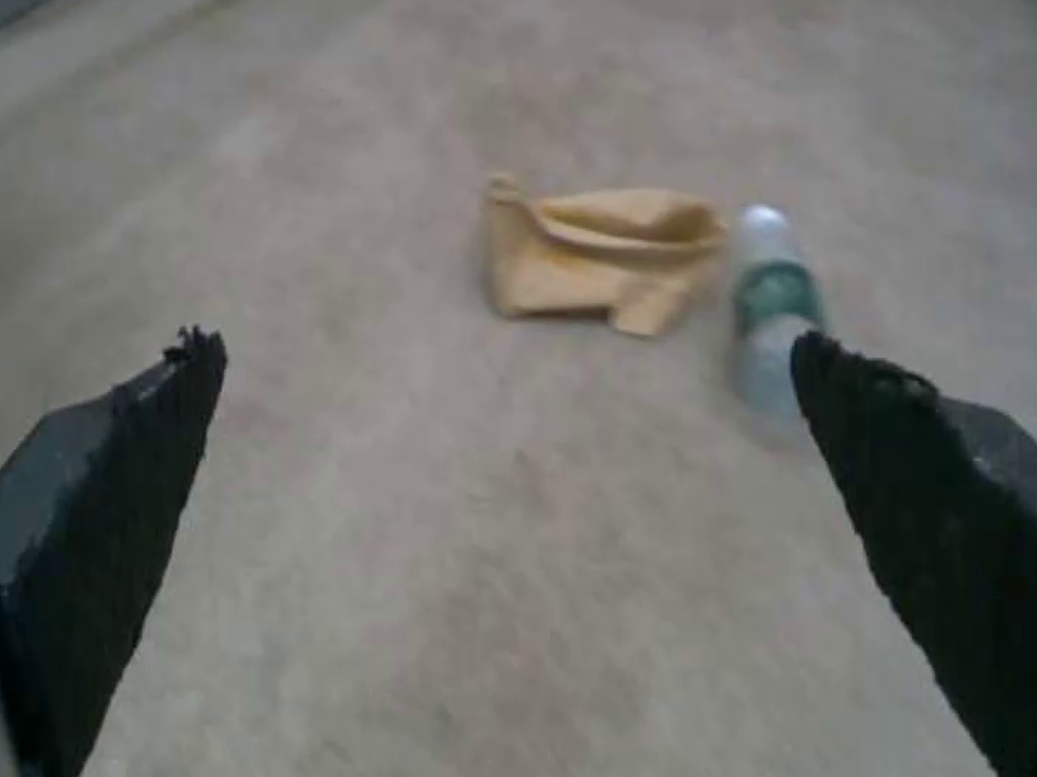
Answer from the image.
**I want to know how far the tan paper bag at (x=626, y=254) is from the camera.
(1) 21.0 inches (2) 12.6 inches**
1

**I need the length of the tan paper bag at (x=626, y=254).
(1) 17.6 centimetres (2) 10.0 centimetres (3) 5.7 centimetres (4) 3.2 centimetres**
1

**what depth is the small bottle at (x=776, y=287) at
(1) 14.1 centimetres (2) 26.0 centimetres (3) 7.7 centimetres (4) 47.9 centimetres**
4

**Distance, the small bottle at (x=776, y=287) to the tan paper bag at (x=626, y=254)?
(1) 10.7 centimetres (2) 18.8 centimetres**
1

